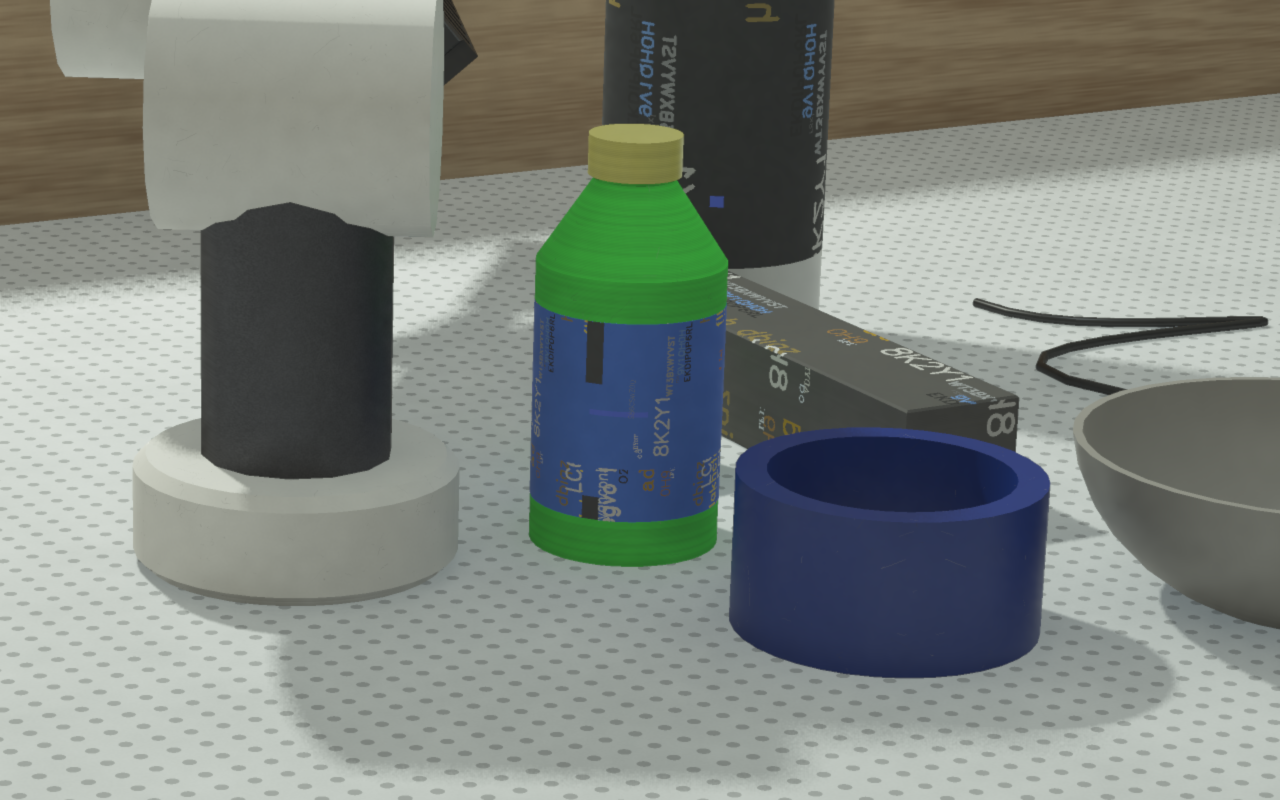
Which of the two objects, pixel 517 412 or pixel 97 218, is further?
pixel 97 218

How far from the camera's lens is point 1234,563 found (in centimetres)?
100.9

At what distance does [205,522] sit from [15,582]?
2.61 inches

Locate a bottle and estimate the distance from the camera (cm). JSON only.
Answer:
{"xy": [628, 363], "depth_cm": 106.4}

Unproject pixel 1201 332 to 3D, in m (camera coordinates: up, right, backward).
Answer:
(0.027, 0.228, -1.383)

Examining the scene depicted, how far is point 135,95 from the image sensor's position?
1.516 meters

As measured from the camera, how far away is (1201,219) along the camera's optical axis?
1.585 metres

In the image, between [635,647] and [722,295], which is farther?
[722,295]

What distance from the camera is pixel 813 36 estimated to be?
1290 mm

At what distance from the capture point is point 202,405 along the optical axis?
1.060 m

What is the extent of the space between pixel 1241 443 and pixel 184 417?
376 mm

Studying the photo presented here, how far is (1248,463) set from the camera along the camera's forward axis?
1129 mm

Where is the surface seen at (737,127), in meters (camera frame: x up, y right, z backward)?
(0.103, 0.037, -1.283)

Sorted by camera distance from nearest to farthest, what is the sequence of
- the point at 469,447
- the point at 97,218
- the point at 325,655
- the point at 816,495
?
the point at 325,655, the point at 816,495, the point at 469,447, the point at 97,218

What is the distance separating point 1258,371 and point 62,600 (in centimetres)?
51.8

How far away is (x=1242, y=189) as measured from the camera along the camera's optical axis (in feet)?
5.415

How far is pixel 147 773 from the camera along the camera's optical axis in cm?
90.8

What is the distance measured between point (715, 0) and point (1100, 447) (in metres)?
0.268
